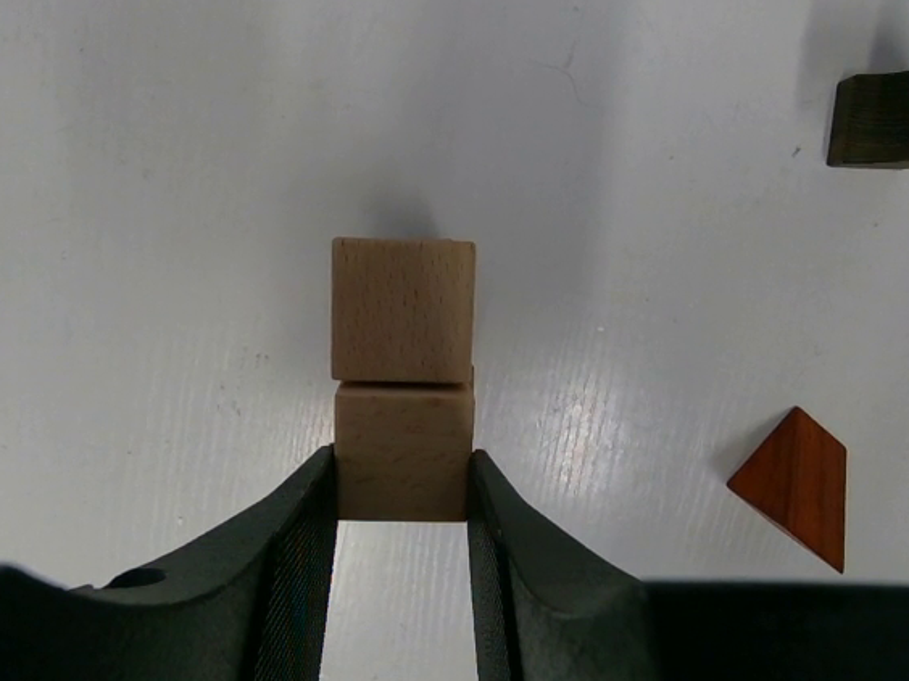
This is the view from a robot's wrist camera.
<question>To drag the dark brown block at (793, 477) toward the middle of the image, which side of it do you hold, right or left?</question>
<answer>Left.</answer>
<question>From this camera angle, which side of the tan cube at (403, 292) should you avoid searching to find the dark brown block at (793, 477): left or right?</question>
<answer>Left.</answer>
